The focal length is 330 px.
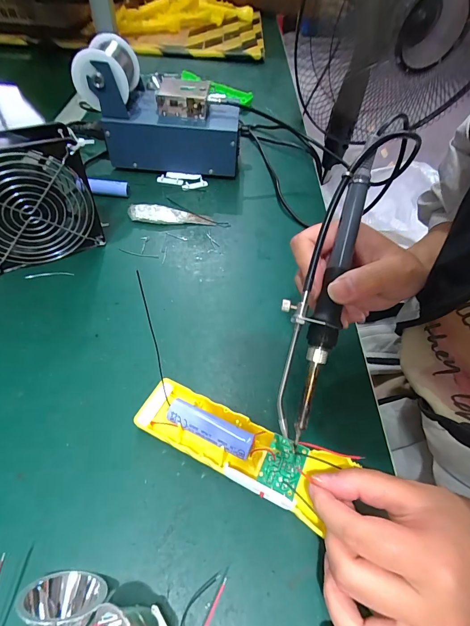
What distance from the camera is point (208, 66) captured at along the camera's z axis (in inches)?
32.43

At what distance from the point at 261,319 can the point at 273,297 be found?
35 mm

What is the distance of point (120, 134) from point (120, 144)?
1.4 centimetres

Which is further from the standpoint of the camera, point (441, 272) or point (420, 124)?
point (420, 124)

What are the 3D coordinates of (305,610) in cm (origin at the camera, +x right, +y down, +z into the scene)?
(4.3, 18.1, 20.4)

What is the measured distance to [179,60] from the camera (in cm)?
77.9

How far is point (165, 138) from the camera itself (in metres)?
0.444

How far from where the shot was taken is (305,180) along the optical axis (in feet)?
1.644

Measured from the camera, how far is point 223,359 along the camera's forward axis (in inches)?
12.16

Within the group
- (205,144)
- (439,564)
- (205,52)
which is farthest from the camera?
(205,52)

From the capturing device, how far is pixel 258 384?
0.970ft

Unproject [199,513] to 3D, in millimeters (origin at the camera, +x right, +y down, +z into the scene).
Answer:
(-25, 139, 232)

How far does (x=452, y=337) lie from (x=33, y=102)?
3.956 ft

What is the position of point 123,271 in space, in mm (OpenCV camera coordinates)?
(-122, -45, 366)

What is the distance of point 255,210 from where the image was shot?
44.9 cm

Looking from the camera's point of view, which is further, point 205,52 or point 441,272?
point 205,52

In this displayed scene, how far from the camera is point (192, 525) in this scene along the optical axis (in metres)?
0.228

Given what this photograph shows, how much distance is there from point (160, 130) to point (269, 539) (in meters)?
0.462

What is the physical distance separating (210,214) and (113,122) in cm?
17.3

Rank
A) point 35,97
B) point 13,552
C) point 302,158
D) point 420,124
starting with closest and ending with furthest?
point 13,552 → point 302,158 → point 420,124 → point 35,97

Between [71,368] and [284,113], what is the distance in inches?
24.70

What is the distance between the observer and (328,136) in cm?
73.0
